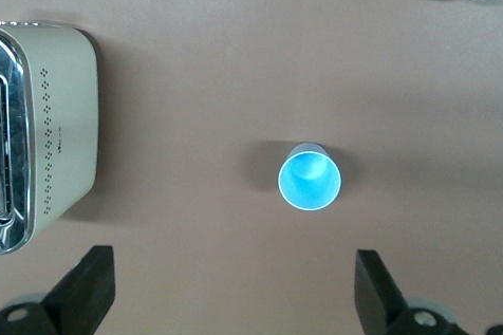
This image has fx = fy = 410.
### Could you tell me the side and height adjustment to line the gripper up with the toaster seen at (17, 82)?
left: 23.3 cm, up: 7.4 cm

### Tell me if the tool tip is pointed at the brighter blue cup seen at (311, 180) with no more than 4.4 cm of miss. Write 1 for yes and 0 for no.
0

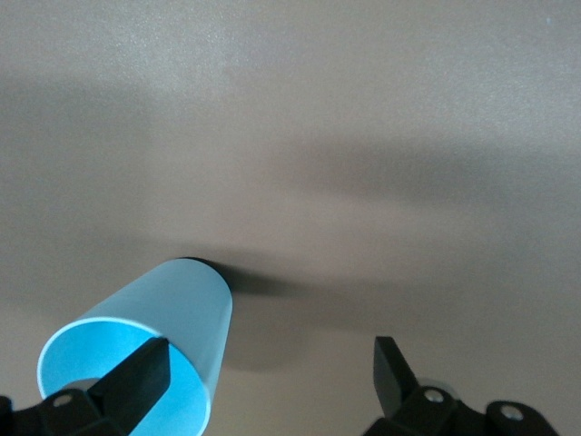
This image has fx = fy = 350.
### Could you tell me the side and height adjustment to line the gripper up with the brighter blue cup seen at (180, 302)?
left: 4.3 cm, up: 2.4 cm

